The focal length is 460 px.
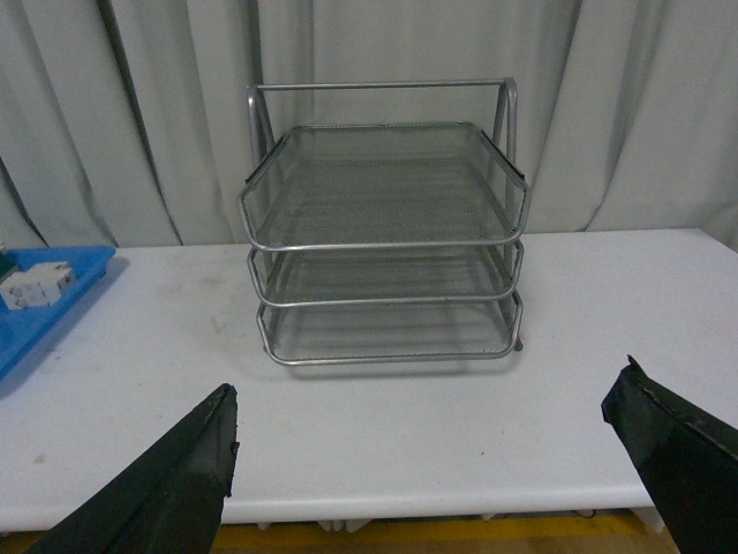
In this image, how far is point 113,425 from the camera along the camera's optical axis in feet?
1.459

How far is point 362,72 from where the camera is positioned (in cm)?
63.9

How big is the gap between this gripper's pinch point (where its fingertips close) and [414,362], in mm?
421

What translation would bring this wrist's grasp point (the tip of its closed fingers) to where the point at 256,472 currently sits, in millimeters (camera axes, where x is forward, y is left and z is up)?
(294, 105, -142)

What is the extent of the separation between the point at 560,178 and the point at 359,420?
514 millimetres

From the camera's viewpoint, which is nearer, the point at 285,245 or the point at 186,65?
the point at 285,245

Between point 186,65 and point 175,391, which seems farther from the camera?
point 186,65

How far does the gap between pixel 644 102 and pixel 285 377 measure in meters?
0.604

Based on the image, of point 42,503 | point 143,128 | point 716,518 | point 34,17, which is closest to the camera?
point 716,518

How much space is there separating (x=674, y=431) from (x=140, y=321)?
62.0 cm

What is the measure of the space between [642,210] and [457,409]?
20.25 inches

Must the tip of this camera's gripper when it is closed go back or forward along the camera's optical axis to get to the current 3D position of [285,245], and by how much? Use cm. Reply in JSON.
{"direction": "forward", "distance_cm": 29.6}

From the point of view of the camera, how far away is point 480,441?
16.43 inches

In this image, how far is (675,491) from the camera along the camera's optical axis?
8.2 centimetres

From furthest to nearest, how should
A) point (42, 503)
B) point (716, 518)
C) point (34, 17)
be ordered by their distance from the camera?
point (34, 17)
point (42, 503)
point (716, 518)

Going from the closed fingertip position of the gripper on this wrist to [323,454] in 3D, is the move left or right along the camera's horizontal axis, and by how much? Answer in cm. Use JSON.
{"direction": "left", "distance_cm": 4.9}

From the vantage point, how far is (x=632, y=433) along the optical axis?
93 millimetres

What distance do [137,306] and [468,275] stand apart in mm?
454

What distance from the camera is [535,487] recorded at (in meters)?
0.375

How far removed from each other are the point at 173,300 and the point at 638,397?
2.067 ft

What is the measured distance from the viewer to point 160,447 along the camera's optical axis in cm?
7.8

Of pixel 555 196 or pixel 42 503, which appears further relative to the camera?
pixel 555 196

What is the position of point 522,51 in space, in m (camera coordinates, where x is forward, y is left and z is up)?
(0.623, -0.210, 0.316)

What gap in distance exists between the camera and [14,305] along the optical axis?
622 millimetres

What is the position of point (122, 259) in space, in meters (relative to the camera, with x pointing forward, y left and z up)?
(0.740, 0.400, 0.038)

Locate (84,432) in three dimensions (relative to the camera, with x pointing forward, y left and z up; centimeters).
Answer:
(43.9, 27.5, -14.4)

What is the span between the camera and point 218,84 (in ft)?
2.002
